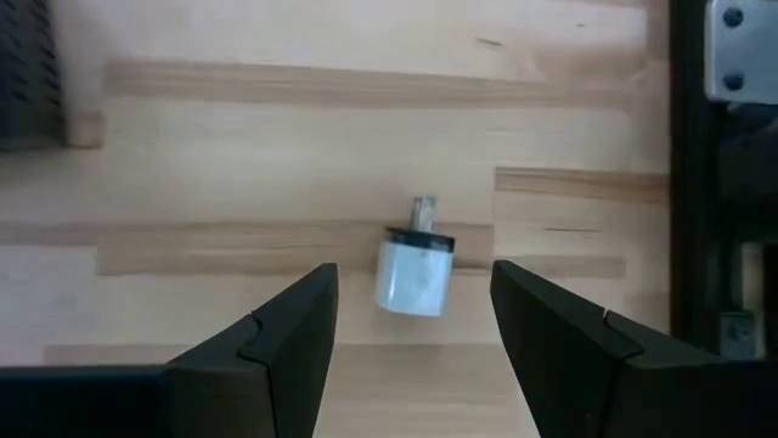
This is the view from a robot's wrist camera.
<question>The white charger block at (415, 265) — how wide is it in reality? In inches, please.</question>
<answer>1.1 in</answer>
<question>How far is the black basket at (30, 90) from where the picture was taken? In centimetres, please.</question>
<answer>15.6 cm</answer>
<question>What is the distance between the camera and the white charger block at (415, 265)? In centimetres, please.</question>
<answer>16.0 cm</answer>
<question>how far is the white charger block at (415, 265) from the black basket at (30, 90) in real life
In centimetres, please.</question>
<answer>16.9 cm</answer>
